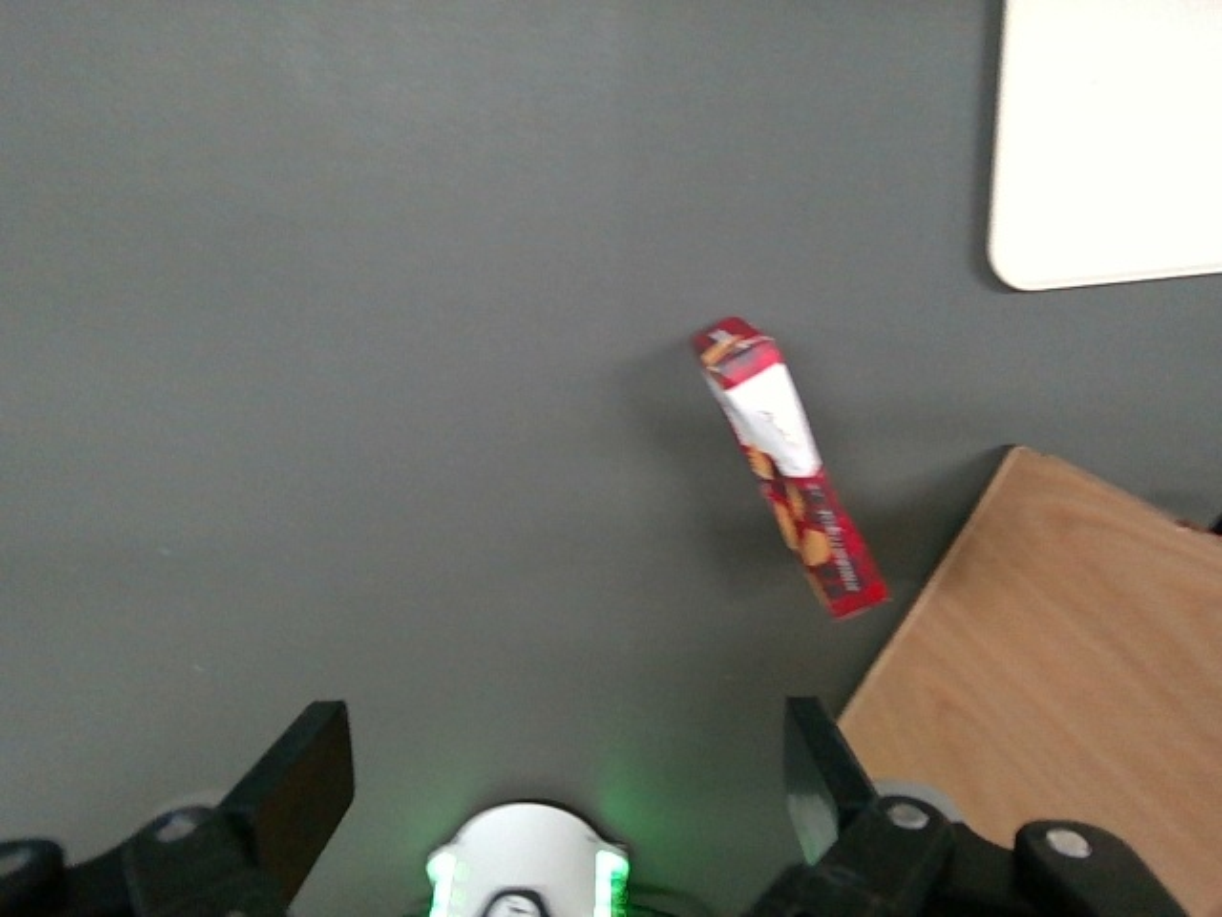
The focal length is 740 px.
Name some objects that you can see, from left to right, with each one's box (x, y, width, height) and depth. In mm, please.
red snack box: [693, 317, 195, 302]; 457 mm
wooden board: [840, 449, 382, 468]; 462 mm

